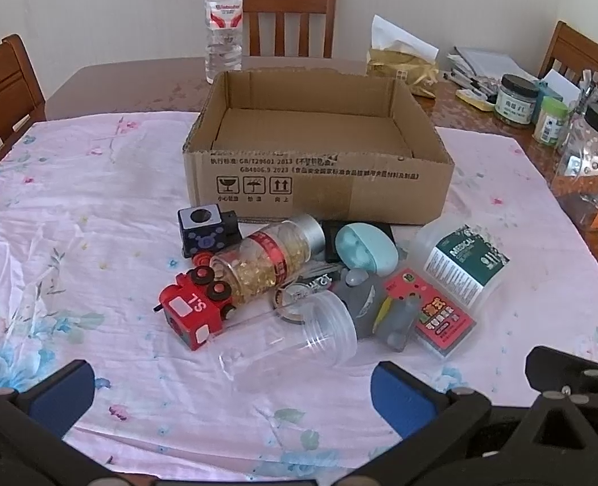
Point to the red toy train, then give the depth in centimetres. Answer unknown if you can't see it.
<195, 306>, 29.4 cm

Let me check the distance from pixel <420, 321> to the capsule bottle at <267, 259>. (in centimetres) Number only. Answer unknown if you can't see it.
12.9

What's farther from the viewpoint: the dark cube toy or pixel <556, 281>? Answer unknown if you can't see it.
pixel <556, 281>

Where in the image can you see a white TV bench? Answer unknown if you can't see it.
unknown

